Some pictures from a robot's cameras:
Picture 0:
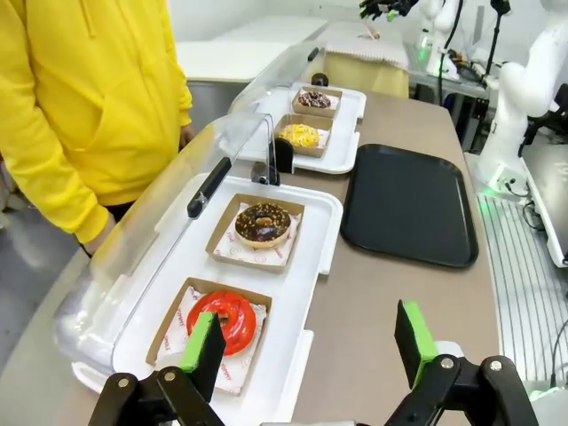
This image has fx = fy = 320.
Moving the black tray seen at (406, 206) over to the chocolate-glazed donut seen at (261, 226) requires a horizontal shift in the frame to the left.
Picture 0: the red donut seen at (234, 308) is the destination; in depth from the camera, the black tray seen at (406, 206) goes closer
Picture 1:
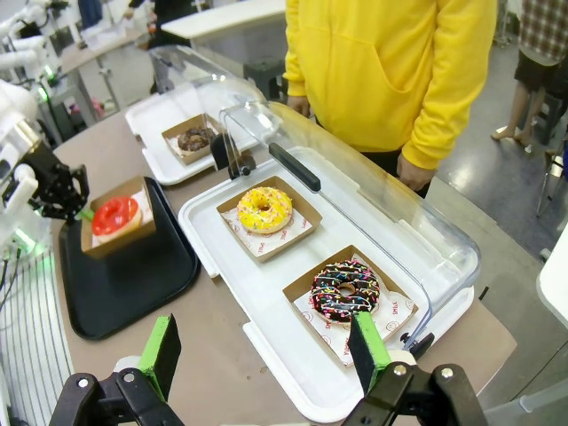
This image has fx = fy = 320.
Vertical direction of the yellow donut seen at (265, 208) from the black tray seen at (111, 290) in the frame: up
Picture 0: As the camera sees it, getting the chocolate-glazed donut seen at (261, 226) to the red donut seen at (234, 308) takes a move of 1.0 in left, 4.3 in down and 4.5 in back.
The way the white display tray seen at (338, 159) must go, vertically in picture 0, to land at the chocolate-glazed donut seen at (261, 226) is down.
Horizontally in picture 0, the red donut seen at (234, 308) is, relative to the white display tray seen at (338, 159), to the left.
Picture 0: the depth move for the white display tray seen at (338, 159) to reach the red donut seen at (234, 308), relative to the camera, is closer
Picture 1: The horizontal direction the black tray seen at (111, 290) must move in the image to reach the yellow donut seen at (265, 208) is right.
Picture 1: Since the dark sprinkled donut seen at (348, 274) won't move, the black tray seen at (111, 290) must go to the right in the image to meet it.
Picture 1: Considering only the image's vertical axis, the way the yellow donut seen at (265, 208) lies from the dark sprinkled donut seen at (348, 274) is up.
